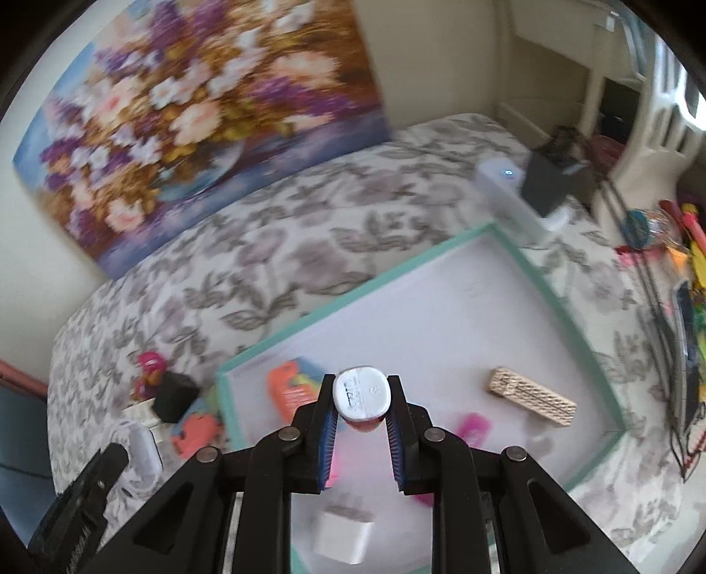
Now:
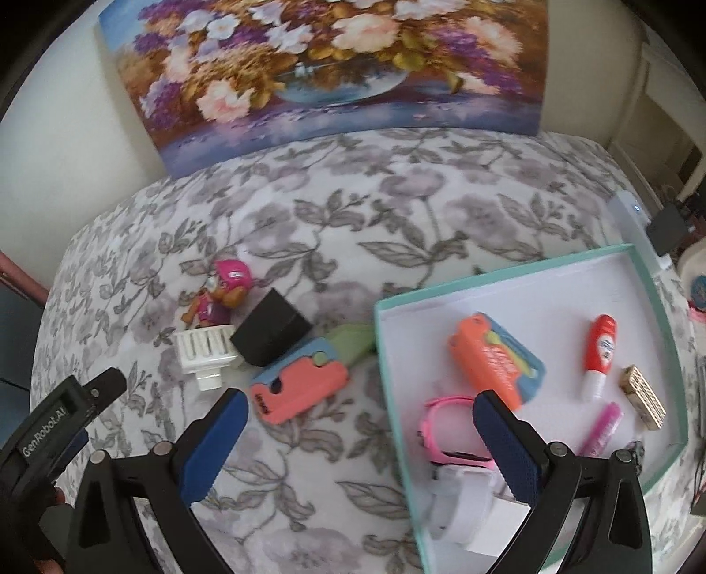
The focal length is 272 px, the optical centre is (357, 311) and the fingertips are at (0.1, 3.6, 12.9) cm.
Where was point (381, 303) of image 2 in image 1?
[221, 369]
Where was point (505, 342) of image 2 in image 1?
[314, 380]
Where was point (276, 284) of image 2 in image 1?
[177, 362]
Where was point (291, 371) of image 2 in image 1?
[187, 424]
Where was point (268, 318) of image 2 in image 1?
[164, 392]
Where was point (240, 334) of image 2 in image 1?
[155, 405]
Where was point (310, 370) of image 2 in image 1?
[195, 422]
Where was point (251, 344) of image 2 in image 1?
[160, 410]
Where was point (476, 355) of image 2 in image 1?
[280, 399]
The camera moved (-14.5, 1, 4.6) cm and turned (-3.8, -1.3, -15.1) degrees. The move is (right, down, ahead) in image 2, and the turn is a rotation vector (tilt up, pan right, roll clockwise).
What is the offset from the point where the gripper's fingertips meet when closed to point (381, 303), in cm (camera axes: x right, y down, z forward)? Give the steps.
In image 1: (221, 369)
Lens distortion: too large to triangulate
Depth: about 18.2 cm
Right of the camera = (x - centre x) * depth / focal length = (381 - 357) * 18.2 / 272 = 1.6 cm
Down from the camera = (y - centre y) * depth / focal length = (303 - 311) * 18.2 / 272 = -0.5 cm
From the fingertips = (right, down, depth) - fingertips = (1.6, -0.5, 18.2) - (0.1, 3.6, 12.9) = (1.5, -4.1, 5.3) cm
Would the fingertips close on that exact spot? no
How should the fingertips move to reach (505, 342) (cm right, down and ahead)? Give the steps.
In image 1: (314, 380)
Lens distortion: too large to triangulate
Depth: about 16.7 cm
Right of the camera: about 10.2 cm
Down from the camera: about 2.2 cm
From the fingertips = (right, down, depth) - fingertips = (10.2, 2.2, 16.7) - (0.1, 3.6, 12.9) = (10.1, -1.4, 3.8) cm
Would the fingertips close on that exact spot? no
